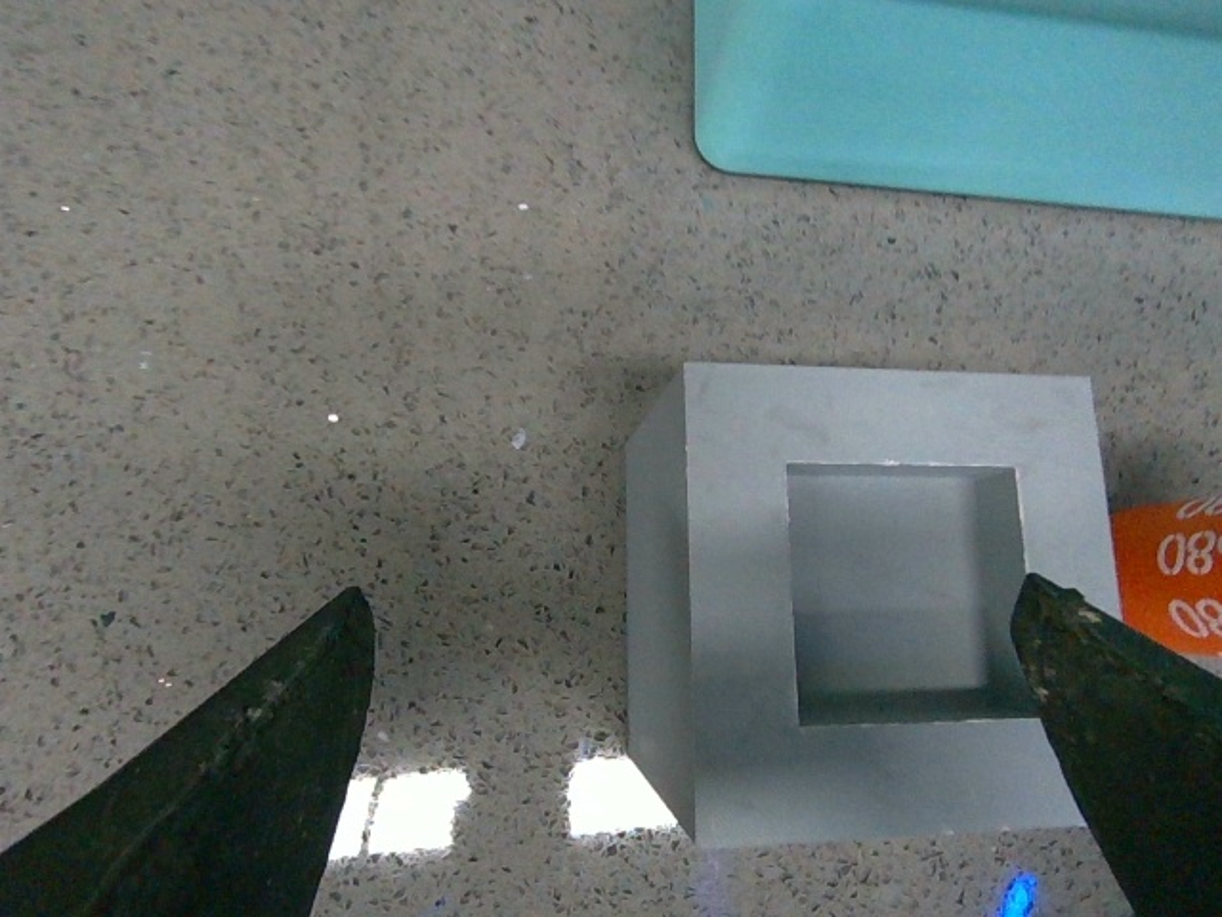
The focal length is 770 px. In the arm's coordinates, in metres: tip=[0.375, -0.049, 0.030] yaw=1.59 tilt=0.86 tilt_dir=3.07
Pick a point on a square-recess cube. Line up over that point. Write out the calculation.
Square-recess cube: pixel (837, 526)
Where the gripper would land: (593, 671)
Error right in the image ≈ 0.045 m
Error up in the image ≈ 0.026 m
Image right, in the arm's axes = (cos(yaw), sin(yaw)) = (cos(1.59), sin(1.59)) = (-0.019, 1.000)
Image up, in the arm's axes = (-sin(yaw), cos(yaw)) = (-1.000, -0.019)
Move = error right × image right + error up × image up = 0.045 × (-0.019, 1.000) + 0.026 × (-1.000, -0.019) = (-0.027, 0.045) m
Target = tip + move = (0.375, -0.049) + (-0.027, 0.045) = (0.348, -0.004) m
Distance to move = √((-0.027)² + 0.045²) = 0.052 m
Lined up before the move (within 0.02 m)? 0.052 ≥ 0.02, so no
